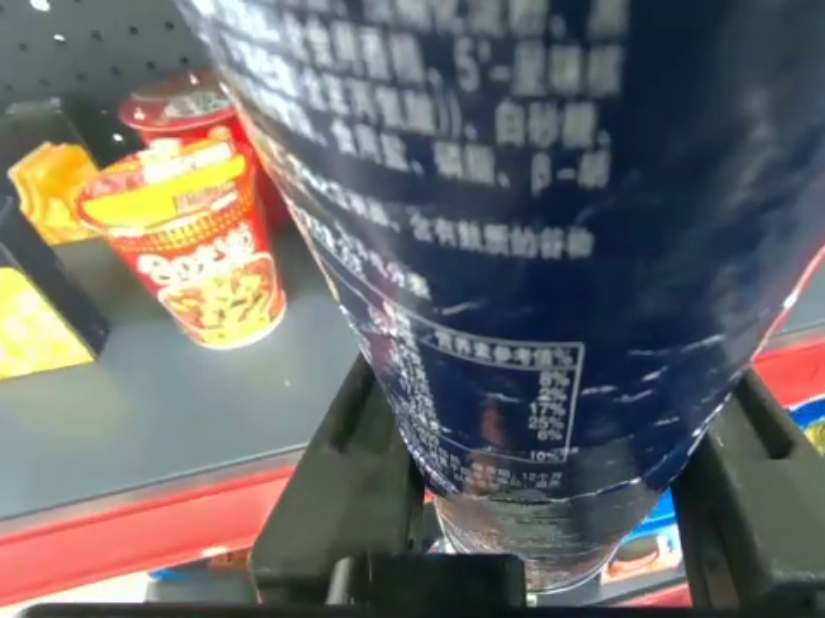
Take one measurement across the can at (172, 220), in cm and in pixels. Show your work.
Actual span ≈ 11.9 cm
Opposite edges: (154, 147), (204, 345)
Span in pixels = √((204 − 154)² + (345 − 147)²) = 204 px
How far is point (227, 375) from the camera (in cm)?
34.1
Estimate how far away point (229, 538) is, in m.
0.298
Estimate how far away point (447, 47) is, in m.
0.032
